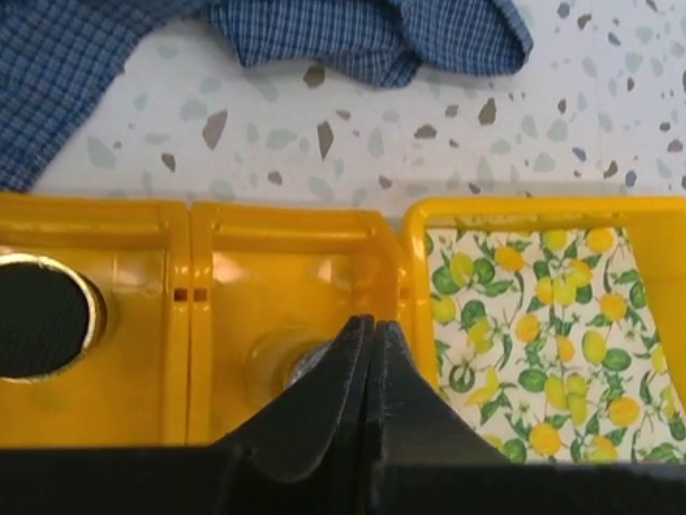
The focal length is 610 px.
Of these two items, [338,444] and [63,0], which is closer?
[338,444]

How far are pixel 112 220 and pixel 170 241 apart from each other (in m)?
0.035

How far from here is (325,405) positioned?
3.55 inches

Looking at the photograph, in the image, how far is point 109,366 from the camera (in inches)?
14.72

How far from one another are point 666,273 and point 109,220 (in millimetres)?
400

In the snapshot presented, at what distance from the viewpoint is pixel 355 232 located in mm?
380

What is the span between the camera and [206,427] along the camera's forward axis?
31.6cm

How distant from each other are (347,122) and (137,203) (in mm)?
156

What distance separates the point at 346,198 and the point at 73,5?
20.2cm

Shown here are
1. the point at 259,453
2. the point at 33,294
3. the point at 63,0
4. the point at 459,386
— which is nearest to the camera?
the point at 259,453

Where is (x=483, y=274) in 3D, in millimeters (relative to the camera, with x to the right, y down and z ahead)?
(102, 12, 434)

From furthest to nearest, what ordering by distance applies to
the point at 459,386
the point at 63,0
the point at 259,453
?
the point at 459,386 > the point at 63,0 > the point at 259,453

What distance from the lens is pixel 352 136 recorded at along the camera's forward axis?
0.431 metres

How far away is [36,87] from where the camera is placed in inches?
14.25

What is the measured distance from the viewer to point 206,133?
1.320ft

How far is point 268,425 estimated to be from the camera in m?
0.084

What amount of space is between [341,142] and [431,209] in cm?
9.2

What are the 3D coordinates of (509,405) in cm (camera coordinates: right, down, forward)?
(11.6, 10.3, 41.7)

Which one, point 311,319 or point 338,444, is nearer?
point 338,444

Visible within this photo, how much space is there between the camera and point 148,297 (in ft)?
1.252

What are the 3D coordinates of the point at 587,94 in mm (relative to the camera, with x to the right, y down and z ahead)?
(210, -141, 497)

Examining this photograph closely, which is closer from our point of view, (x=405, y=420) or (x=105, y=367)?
(x=405, y=420)

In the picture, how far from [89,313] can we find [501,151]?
0.344m
